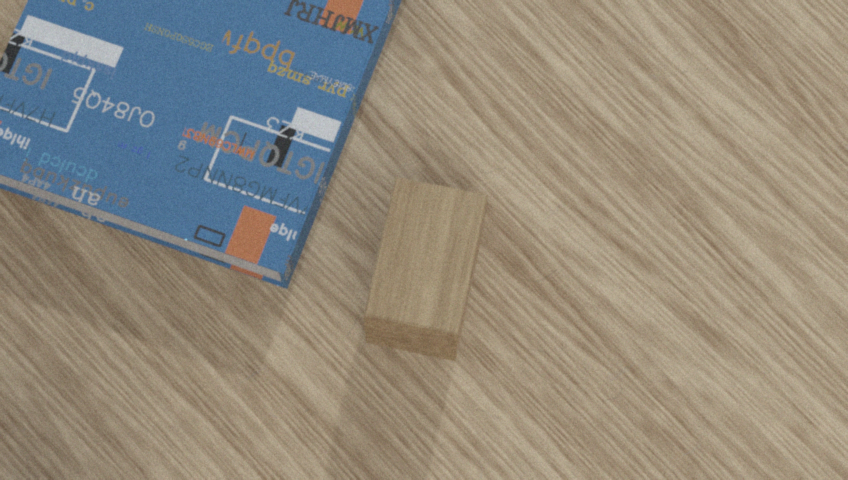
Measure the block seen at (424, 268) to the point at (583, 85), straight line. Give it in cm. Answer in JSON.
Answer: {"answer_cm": 13.0}
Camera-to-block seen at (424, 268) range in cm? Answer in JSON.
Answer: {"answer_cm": 74.9}
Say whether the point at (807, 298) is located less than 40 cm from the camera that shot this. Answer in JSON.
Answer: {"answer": false}
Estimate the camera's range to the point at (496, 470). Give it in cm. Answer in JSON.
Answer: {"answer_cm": 77.2}
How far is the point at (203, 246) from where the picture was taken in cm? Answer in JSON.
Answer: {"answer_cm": 78.4}
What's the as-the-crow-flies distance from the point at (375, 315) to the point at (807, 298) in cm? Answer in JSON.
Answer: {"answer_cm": 19.1}
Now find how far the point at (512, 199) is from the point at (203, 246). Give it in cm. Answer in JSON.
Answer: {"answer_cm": 13.5}
